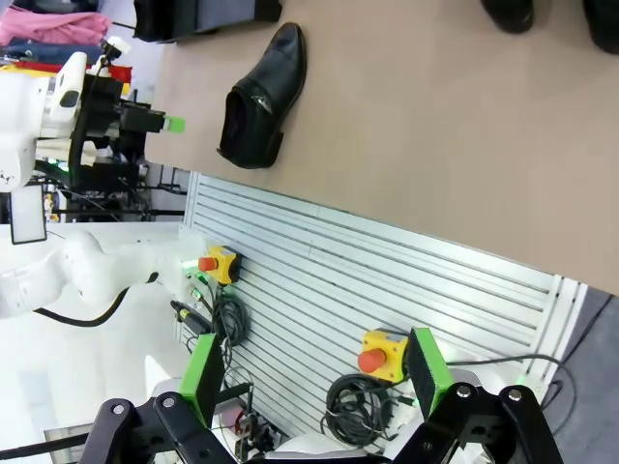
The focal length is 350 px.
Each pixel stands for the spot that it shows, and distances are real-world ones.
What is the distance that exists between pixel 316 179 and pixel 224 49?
42.1 cm

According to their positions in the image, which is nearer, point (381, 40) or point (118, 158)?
point (381, 40)

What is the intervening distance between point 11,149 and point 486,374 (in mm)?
771

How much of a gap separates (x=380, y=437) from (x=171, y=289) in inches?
26.20

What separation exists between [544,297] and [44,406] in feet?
6.198

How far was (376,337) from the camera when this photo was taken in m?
0.594

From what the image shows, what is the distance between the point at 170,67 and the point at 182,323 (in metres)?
0.813

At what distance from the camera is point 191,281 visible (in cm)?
94.4

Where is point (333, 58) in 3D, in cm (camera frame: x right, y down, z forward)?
(3.9, -29.7, 52.3)

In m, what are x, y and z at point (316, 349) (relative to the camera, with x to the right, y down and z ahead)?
(0.016, 0.242, 0.755)

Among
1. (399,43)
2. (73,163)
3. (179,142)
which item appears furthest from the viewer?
(179,142)

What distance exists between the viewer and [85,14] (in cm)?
147.8

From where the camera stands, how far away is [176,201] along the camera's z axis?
254.3cm

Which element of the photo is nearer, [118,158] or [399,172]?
[399,172]

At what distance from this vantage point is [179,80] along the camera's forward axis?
33.02 inches

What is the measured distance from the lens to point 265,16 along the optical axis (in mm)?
574

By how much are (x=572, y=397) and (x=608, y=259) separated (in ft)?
3.463

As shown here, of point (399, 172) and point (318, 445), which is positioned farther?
point (399, 172)

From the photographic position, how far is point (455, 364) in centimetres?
51.4

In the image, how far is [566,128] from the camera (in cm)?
31.8

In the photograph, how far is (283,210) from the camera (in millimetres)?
799

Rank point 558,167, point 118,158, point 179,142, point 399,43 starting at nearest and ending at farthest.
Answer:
point 558,167 → point 399,43 → point 179,142 → point 118,158

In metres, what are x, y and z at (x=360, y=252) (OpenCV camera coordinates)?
(0.097, 0.025, 0.670)
